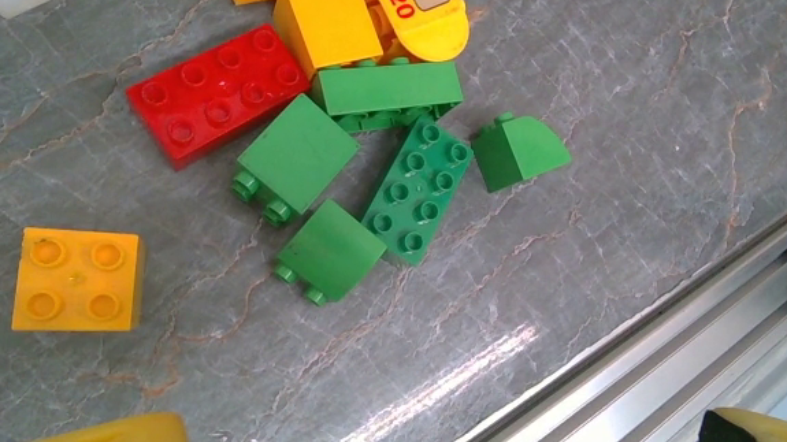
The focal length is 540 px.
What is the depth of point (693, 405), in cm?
32.0
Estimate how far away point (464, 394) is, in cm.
26.0
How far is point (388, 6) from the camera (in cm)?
23.3
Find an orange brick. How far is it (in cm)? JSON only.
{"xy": [80, 278], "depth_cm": 16.8}
